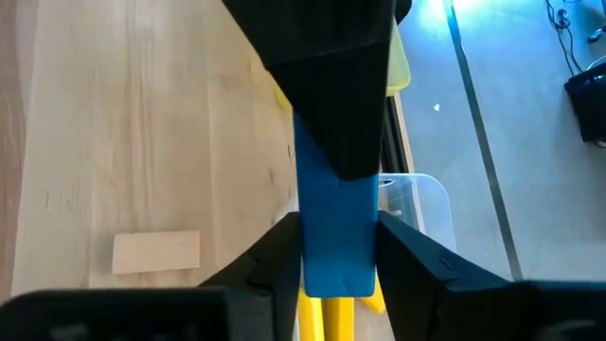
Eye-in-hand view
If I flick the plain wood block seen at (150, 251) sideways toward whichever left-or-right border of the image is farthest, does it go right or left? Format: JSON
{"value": "right"}
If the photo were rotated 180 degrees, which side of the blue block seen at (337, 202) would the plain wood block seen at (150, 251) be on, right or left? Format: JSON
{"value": "right"}
